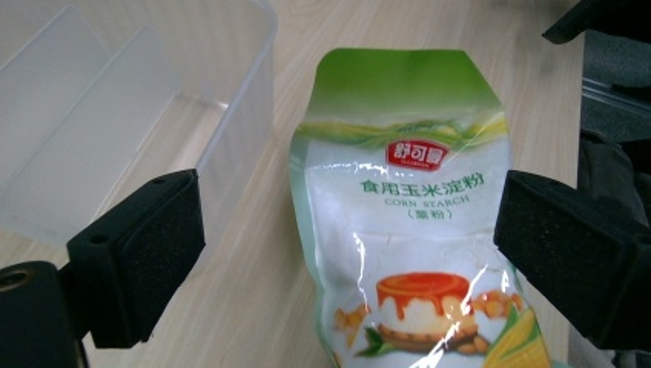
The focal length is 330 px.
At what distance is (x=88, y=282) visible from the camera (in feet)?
0.202

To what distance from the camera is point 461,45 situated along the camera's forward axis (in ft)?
0.972

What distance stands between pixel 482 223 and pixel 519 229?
0.088 m

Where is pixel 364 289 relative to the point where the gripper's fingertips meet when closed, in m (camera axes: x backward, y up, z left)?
(-0.038, -0.045, -0.008)

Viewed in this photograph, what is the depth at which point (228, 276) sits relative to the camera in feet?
0.652

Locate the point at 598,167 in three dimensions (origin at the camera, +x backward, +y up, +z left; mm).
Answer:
(-266, 13, -219)

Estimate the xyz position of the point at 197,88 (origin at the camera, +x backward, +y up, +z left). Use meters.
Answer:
(-0.246, 0.071, 0.095)

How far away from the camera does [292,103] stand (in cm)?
25.8

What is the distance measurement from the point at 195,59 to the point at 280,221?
0.123 m

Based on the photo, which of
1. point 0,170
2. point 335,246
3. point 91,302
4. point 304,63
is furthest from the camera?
point 304,63

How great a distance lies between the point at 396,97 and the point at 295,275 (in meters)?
0.125

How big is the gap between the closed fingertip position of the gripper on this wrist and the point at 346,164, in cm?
8.6

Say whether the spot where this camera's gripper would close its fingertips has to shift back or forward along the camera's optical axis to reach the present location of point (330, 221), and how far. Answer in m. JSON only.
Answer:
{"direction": "forward", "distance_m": 0.063}

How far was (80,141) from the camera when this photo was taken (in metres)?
0.186

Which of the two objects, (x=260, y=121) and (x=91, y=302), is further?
(x=260, y=121)

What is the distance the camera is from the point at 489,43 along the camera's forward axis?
30.0 centimetres

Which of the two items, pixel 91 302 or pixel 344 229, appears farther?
pixel 344 229

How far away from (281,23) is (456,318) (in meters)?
0.272

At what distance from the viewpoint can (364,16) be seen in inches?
12.08

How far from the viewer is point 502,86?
0.277 m

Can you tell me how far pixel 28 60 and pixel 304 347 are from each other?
23.2cm

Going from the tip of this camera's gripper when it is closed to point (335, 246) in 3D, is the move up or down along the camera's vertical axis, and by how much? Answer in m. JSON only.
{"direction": "down", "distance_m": 0.029}

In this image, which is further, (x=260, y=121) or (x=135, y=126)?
(x=135, y=126)

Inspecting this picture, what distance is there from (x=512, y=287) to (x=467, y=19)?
267mm

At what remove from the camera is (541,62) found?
292mm

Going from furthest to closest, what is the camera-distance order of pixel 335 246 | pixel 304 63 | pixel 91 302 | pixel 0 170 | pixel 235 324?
pixel 304 63 > pixel 0 170 > pixel 235 324 > pixel 335 246 > pixel 91 302

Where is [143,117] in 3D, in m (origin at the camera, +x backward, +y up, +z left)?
(-0.232, 0.047, 0.127)
